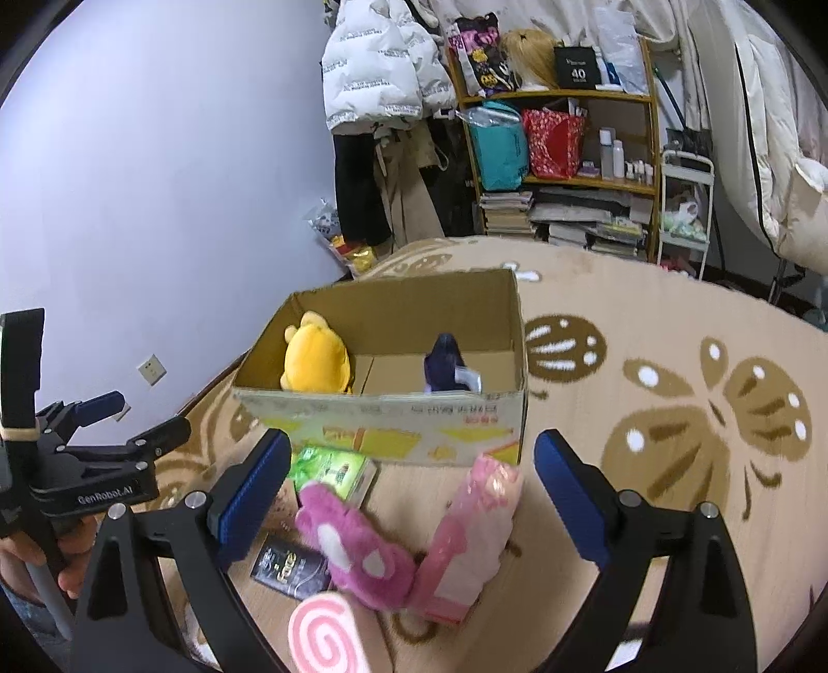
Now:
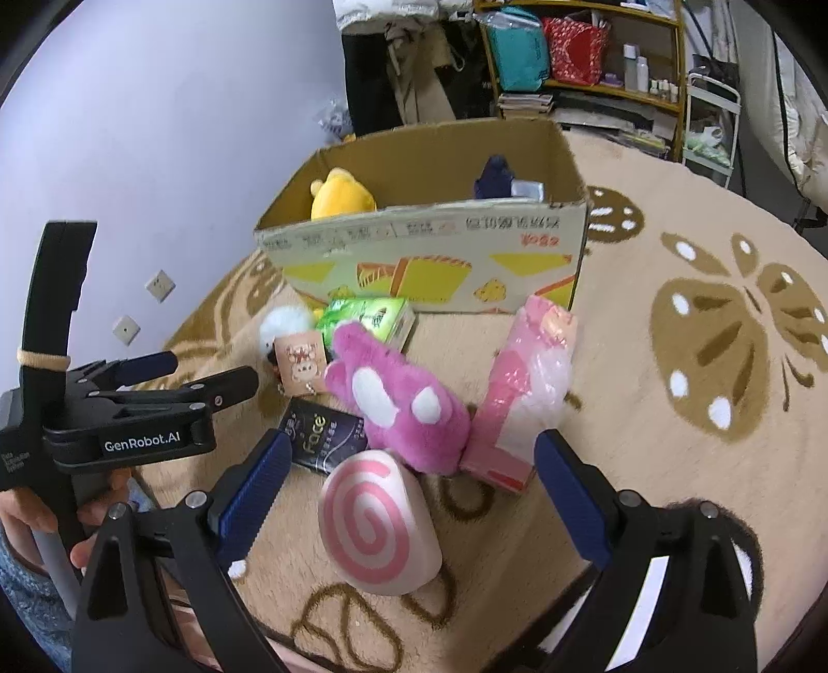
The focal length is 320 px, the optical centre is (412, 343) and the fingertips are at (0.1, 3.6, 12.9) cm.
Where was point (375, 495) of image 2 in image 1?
[332, 626]
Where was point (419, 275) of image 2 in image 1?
[376, 440]
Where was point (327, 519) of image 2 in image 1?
[294, 639]
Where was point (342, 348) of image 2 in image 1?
[307, 506]
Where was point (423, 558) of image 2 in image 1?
out of view
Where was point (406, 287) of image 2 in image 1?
[366, 446]
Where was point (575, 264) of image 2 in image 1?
[518, 432]
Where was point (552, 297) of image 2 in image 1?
[498, 457]
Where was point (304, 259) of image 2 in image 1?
[275, 415]
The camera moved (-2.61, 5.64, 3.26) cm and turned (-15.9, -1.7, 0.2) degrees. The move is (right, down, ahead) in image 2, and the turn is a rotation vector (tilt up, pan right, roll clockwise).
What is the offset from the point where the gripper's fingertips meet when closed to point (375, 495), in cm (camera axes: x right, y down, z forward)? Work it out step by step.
Same point in image 1: (332, 626)
Lens distortion: too large to triangulate
Depth ~ 14.7 cm
Right of the camera ~ -1.8 cm
Down from the camera ~ 7.6 cm
From the fingertips = (right, down, depth) - fingertips = (-1.8, 7.6, 14.7) - (0.1, 3.6, 12.9) = (-1.9, 4.0, 1.8) cm
Would closing now pinch that exact spot? no
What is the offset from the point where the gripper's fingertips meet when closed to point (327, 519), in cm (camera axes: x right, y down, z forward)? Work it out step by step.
Same point in image 1: (294, 639)
Lens distortion: too large to triangulate
Depth ~ 14.4 cm
Right of the camera ~ -4.4 cm
Down from the camera ~ 9.1 cm
From the fingertips = (right, down, depth) - fingertips = (-4.4, 9.1, 14.4) - (0.1, 3.6, 12.9) = (-4.5, 5.5, 1.5) cm
Would closing now pinch that exact spot? no
